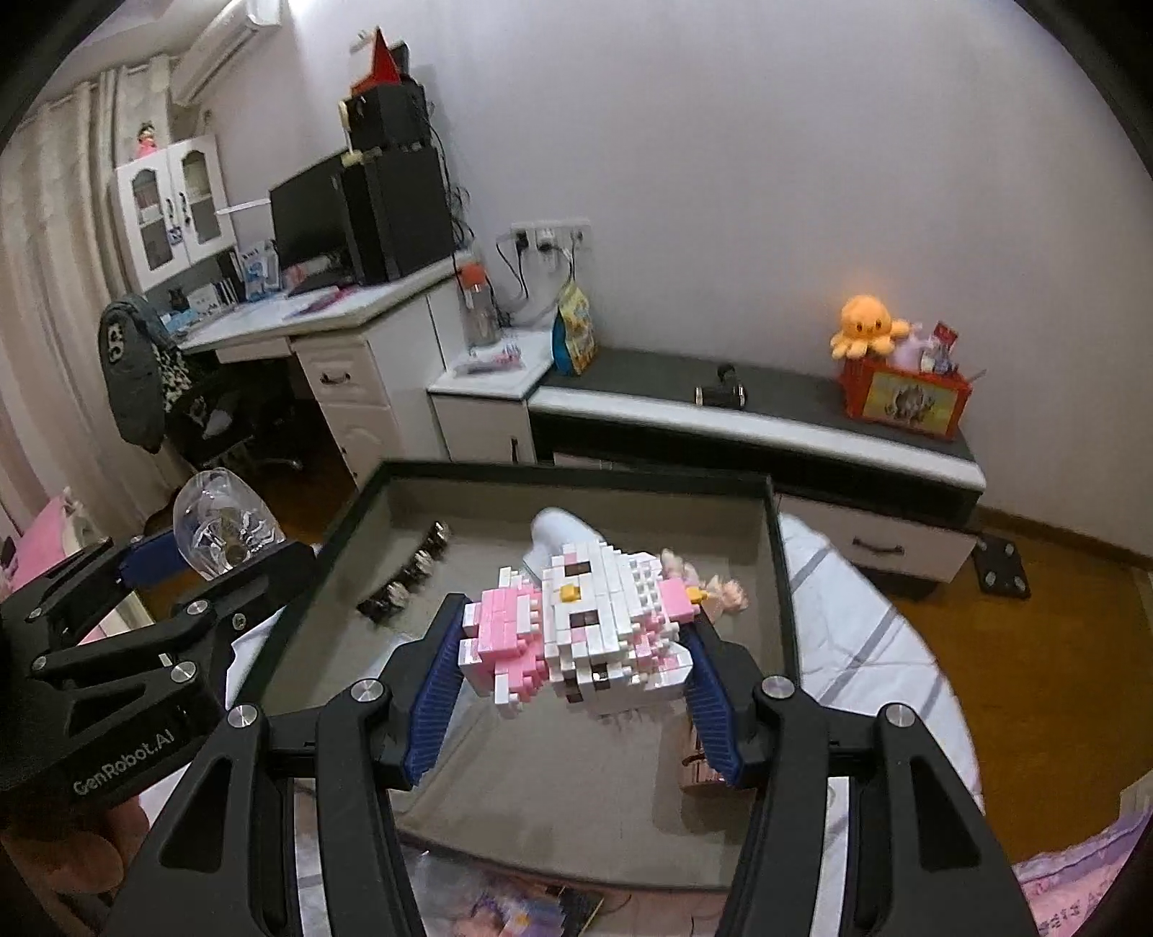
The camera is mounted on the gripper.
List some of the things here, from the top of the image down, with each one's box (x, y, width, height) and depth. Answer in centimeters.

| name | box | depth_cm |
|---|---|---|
| black computer monitor | [270, 153, 77, 116] | 113.2 |
| yellow blue bag | [552, 278, 45, 98] | 115.7 |
| orange plush toy | [830, 295, 80, 65] | 80.5 |
| red box | [840, 358, 132, 81] | 85.7 |
| white plastic object | [523, 507, 82, 75] | 25.6 |
| black hair clip | [357, 522, 95, 102] | 27.8 |

